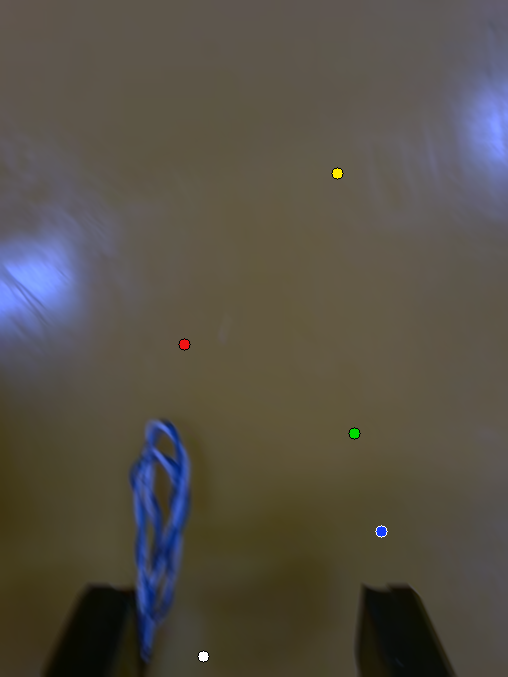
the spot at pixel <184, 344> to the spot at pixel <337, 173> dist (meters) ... 0.049
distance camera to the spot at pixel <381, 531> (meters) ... 0.116
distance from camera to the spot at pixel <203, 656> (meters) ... 0.121
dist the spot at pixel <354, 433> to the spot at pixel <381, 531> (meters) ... 0.026
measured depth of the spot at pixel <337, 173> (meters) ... 0.105
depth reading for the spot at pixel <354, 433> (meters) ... 0.113
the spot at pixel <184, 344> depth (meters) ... 0.110
